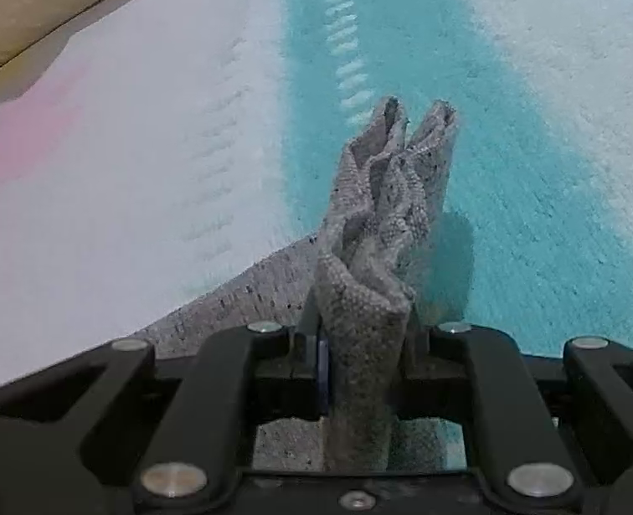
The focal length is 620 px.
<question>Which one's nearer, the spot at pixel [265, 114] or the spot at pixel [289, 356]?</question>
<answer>the spot at pixel [289, 356]</answer>
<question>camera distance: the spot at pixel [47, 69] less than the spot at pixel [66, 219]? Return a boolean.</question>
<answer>false</answer>
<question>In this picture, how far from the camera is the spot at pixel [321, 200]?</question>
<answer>26.2 cm</answer>
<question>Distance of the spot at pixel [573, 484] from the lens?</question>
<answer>5.8 cm</answer>
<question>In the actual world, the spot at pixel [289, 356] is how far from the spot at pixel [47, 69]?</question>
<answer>60.6 cm</answer>
